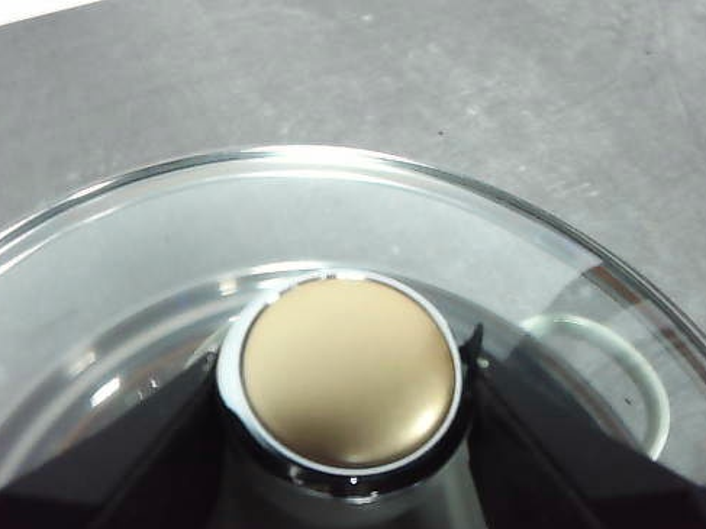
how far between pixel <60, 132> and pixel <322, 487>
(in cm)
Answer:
46.7 cm
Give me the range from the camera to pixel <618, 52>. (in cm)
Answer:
58.9 cm
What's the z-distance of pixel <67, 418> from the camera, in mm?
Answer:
166 mm
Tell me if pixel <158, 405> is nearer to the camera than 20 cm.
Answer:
yes
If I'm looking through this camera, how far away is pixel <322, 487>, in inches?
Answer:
3.9 in
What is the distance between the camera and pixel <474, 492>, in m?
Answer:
0.128 m
